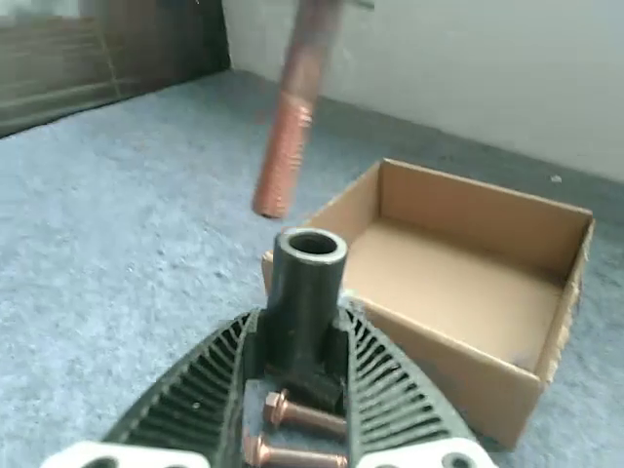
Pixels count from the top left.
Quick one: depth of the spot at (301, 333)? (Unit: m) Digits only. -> 0.111
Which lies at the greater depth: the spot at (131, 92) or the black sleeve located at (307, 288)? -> spot at (131, 92)
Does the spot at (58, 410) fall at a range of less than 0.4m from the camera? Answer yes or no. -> yes
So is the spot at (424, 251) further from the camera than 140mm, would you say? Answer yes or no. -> yes
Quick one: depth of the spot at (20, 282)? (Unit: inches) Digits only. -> 12.7
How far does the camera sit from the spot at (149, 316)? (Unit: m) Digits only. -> 0.291
